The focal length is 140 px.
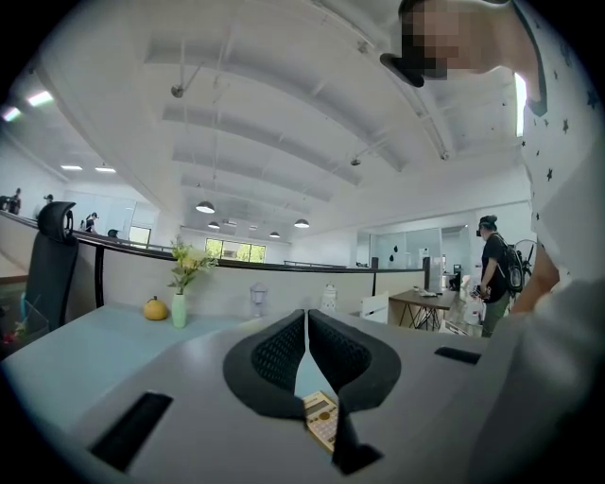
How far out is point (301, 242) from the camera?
6163mm

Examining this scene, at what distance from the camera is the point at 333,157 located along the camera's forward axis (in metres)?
3.387

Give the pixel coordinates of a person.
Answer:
(494, 273)

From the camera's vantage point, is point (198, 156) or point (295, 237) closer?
point (198, 156)

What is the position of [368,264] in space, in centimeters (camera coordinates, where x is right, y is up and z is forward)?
(247.1, -92.8, 522.1)

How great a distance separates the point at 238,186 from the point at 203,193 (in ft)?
4.765

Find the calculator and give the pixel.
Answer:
(322, 419)

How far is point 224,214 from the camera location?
5358mm

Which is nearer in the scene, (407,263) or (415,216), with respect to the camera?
(415,216)

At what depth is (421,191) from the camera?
2.788 meters

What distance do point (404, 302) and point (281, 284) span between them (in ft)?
3.862

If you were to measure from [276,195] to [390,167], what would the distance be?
151.61 inches

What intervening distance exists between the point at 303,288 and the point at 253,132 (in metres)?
3.445

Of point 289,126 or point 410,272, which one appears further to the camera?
point 289,126

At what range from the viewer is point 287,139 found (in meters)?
2.912

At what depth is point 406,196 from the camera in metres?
3.105

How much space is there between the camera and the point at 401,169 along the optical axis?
3.117 m

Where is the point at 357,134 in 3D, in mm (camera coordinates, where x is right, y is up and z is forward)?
(1037, 2049, 2308)

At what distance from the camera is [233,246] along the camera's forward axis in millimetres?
5145
